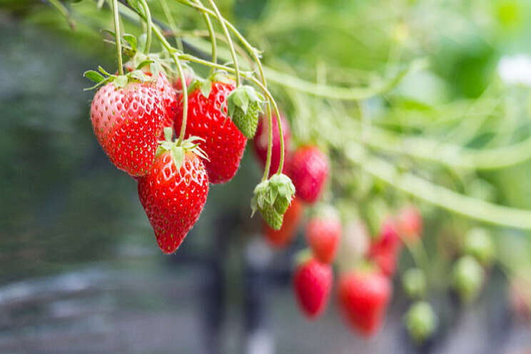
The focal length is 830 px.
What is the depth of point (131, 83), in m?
0.312
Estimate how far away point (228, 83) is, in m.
0.346
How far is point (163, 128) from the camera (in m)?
0.327
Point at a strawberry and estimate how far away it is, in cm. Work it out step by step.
Pixel: (174, 190)
Opposite edges: (167, 252), (170, 128)
Span in the image = √((170 - 167)² + (252 - 128)²) = 124 px
Real span ≈ 4.9 cm
Distance from the camera = focal length × real span / span in the image = 830 × 4.9 / 124 = 32.8 cm
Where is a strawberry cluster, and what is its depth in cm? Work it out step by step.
Pixel: (188, 157)
Opposite edges: (87, 71), (278, 228)
Span in the image = √((278 - 87)² + (228 - 71)²) = 247 px
Real span ≈ 9.6 cm
Distance from the camera = focal length × real span / span in the image = 830 × 9.6 / 247 = 32.3 cm
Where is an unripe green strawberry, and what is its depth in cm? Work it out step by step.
Pixel: (273, 199)
Opposite edges: (266, 222), (280, 174)
Span in the image = √((280 - 266)² + (222 - 174)²) = 50 px
Real span ≈ 1.9 cm
Distance from the camera = focal length × real span / span in the image = 830 × 1.9 / 50 = 31.5 cm
